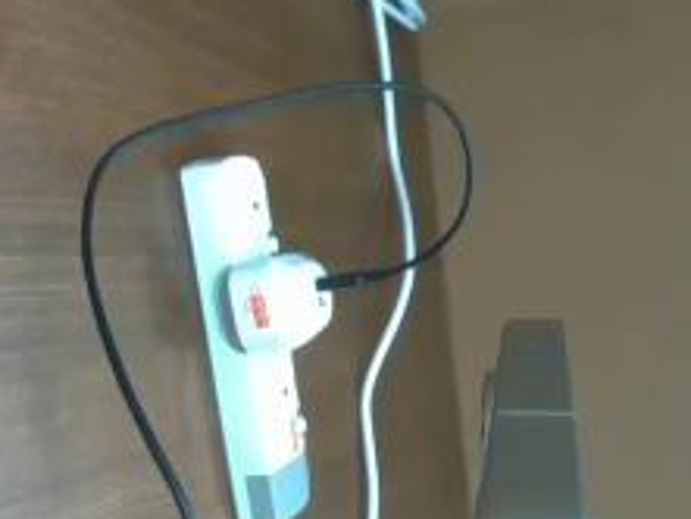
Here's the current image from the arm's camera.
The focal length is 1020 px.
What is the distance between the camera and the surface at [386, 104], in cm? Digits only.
85.3
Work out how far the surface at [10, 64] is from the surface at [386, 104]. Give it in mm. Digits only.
435
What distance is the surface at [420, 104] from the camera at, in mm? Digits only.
938
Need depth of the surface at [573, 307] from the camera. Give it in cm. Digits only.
90.9
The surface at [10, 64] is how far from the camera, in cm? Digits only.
45.6
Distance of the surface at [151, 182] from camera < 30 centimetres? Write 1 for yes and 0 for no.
0
